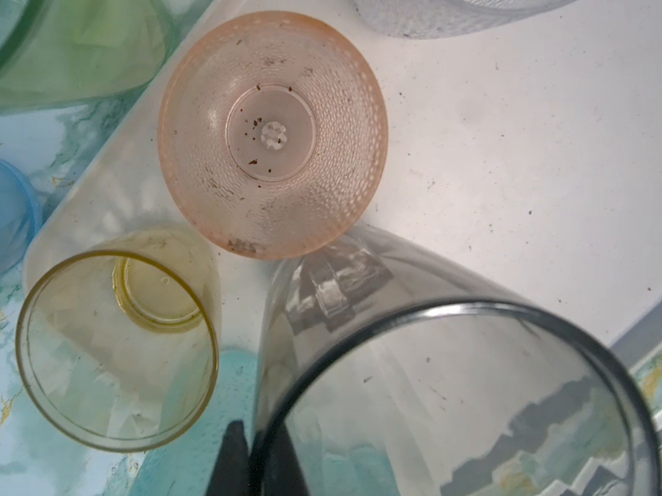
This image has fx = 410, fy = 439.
Estimate depth: the spot at <354, 343>. [cm] Roughly is fine. Number only.
8

Estimate depth: the tray near <534, 150>. [cm] Roughly is fine. Number only.
22

Estimate depth: the spot at <619, 375>. [cm] Roughly is fine. Number only.
9

Estimate depth: the spot at <264, 284>. [cm] Roughly is fine. Number only.
22

Estimate depth: the spot at <92, 33>. [cm] Roughly is fine. Number only.
9

Estimate depth: the spot at <107, 14>. [cm] Roughly is fine. Number only.
9

What's the camera depth reading for the spot at <371, 326> in cm? Roughly is fine. Number only.
8

